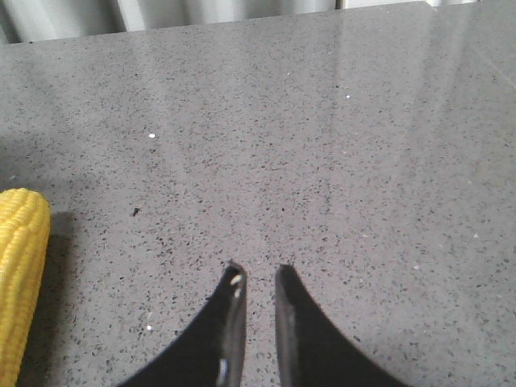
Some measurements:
the yellow corn cob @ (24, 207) L-R distance from jaws = Left by 14.8 cm.
gripper advance to level with the yellow corn cob = 13.4 cm.
